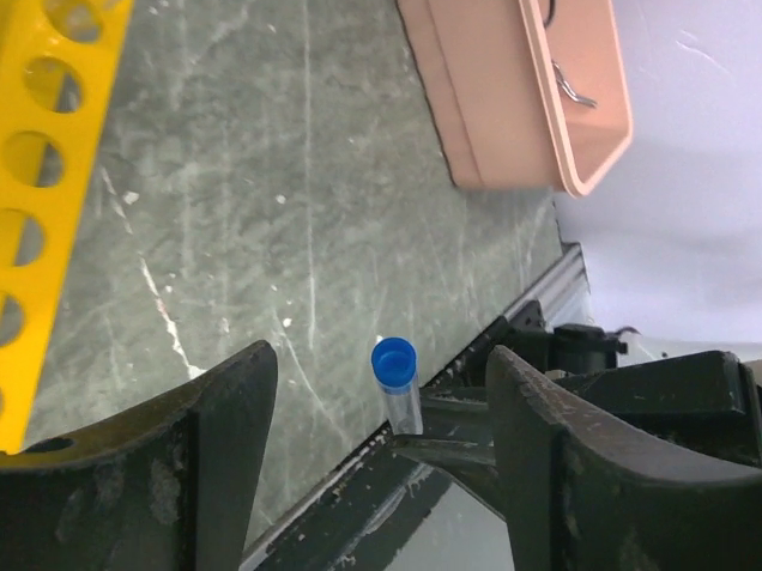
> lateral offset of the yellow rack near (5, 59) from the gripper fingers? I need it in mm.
Something like 144 mm left.
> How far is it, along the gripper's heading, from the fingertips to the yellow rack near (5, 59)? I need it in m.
0.105 m.
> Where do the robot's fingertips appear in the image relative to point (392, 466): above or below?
The robot's fingertips appear above point (392, 466) in the image.
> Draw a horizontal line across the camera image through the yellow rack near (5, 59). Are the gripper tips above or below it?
The gripper tips appear below the yellow rack near (5, 59) in the camera image.
